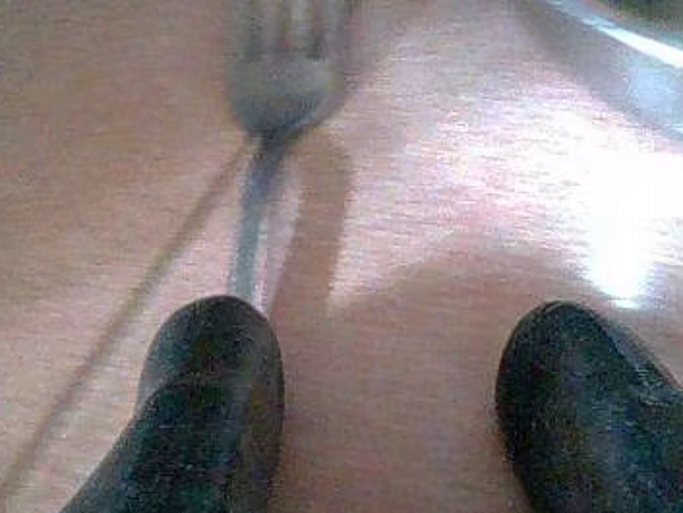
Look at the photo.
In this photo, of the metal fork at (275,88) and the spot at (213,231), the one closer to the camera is the spot at (213,231).
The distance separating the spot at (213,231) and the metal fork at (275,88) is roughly 3.6 cm.
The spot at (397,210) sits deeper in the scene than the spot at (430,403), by 2.6 cm.
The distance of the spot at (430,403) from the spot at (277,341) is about 2.3 cm.
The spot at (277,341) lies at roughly 10.7 cm from the camera.
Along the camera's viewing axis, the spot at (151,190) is 13.2 cm out.
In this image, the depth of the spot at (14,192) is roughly 13.6 cm.
